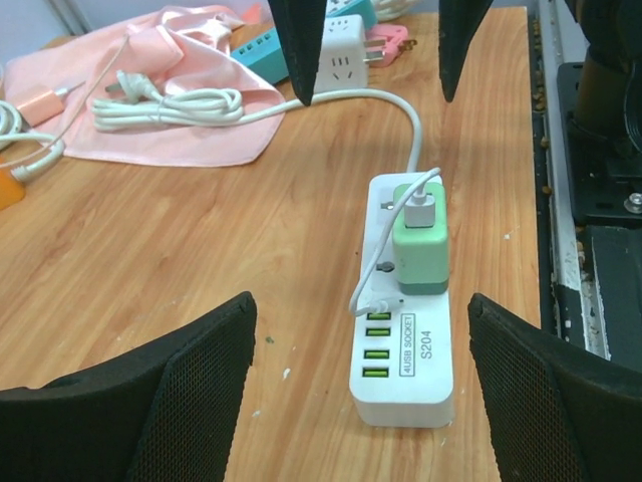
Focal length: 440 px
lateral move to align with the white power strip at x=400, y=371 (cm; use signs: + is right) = 2
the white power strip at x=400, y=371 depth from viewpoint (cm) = 20
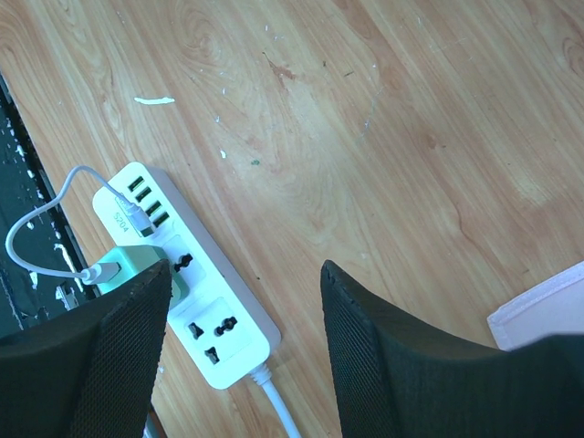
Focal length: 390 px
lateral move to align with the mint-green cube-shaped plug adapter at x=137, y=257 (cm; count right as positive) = -6
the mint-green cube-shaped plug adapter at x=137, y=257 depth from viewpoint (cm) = 22
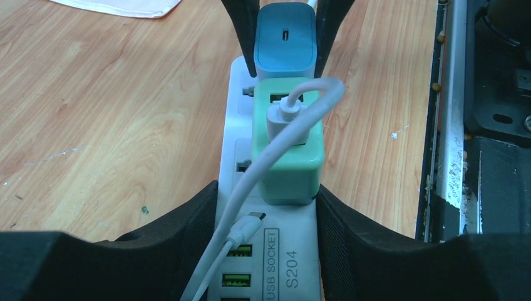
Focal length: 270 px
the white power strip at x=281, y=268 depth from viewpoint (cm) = 11
